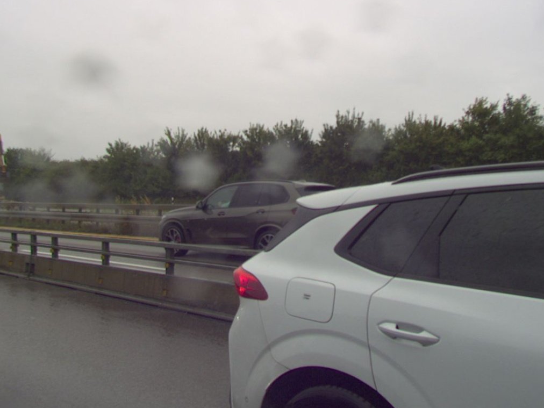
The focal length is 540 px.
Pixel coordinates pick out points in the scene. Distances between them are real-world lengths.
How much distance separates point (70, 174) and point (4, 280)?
212 feet

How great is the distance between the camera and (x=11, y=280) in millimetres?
9648

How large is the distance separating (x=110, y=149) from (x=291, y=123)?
87.2 ft

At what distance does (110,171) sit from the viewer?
205ft

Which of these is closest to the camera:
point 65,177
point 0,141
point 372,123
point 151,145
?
point 372,123

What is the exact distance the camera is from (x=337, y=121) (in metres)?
44.6

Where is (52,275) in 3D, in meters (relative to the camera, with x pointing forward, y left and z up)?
(8.95, 3.70, -1.17)

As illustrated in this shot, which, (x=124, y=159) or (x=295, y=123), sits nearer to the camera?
(x=295, y=123)

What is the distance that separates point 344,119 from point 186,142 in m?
18.2

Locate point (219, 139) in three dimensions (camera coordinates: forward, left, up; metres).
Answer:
(54.42, 5.44, 6.42)

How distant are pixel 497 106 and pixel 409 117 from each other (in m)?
6.44

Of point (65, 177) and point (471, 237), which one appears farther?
point (65, 177)

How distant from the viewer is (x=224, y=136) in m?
53.8

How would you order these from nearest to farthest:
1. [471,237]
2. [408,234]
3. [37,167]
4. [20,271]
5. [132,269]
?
[471,237] → [408,234] → [20,271] → [132,269] → [37,167]

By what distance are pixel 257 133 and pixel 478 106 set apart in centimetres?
2087

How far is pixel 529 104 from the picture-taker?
1432 inches

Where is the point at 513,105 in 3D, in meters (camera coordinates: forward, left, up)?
(36.04, -15.91, 6.35)

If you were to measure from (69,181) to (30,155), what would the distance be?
37.3 feet

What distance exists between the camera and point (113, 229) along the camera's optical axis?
2074cm

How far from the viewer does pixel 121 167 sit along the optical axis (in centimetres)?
6312

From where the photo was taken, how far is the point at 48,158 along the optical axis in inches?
2989

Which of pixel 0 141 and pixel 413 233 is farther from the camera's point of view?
pixel 0 141

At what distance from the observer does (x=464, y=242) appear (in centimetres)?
223
